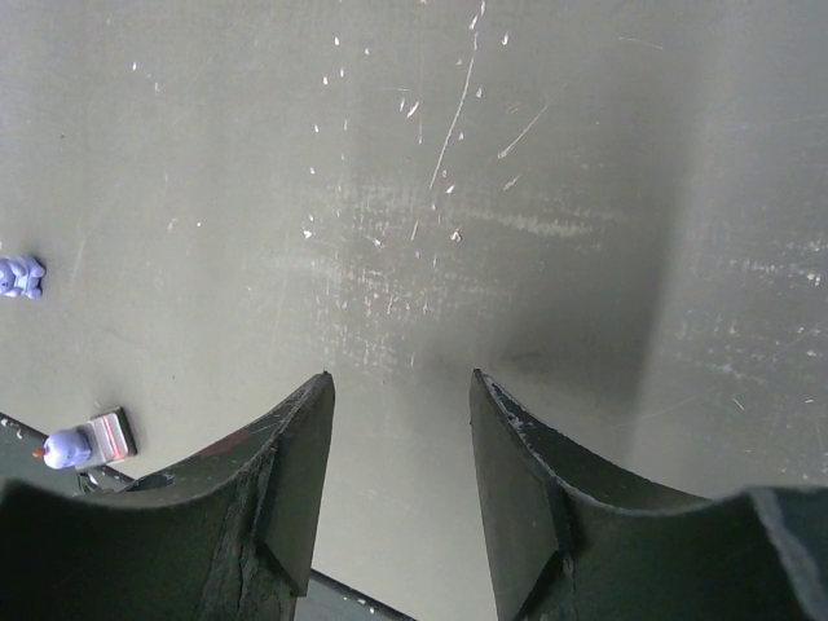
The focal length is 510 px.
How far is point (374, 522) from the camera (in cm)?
18.7
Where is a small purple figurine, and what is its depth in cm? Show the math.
Location: (21, 272)
Endpoints: (22, 256), (22, 294)
Size in pixels = 294 - 256 = 38 px
Physical size ~ 1.9 cm
Depth = focal length * physical size / size in pixels = 510 * 1.9 / 38 = 25.5 cm
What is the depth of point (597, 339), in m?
0.143
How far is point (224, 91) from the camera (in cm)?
19.0
